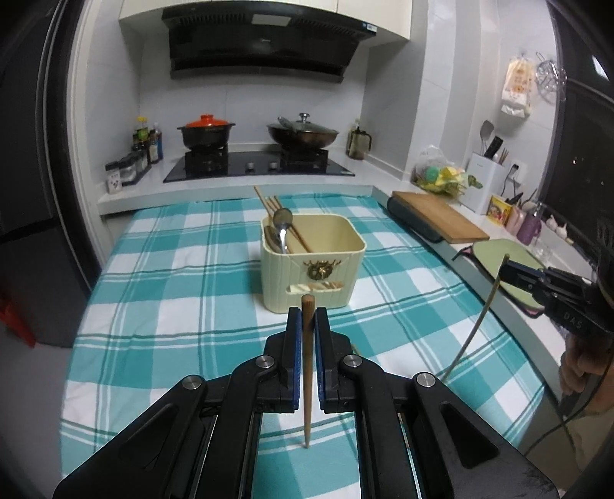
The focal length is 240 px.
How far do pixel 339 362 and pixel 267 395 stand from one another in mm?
28

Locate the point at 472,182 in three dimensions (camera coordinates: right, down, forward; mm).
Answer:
(723, -306, 799)

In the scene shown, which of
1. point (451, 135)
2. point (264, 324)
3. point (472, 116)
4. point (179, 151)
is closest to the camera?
point (264, 324)

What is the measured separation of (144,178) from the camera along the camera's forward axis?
751 millimetres

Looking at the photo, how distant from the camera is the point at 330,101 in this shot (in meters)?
1.136

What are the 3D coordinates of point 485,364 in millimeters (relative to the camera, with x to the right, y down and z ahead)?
(336, 205, 311)

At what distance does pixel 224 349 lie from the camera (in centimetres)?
32.0

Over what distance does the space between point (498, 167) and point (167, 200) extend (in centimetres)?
125.1

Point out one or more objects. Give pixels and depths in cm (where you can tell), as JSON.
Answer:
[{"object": "checked cloth", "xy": [173, 276], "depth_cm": 42.6}, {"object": "brown chopstick", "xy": [307, 369]}, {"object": "bin", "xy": [313, 265], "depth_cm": 34.2}]

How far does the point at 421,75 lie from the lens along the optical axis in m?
0.709

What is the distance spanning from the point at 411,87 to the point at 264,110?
2.470 ft

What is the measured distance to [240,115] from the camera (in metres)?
1.058

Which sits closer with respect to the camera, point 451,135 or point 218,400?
point 218,400

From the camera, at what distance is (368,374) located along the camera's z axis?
68 mm

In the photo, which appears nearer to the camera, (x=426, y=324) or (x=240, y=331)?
(x=240, y=331)

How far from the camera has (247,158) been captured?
3.273ft

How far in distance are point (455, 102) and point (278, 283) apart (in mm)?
1120

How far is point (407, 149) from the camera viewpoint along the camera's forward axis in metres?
0.925
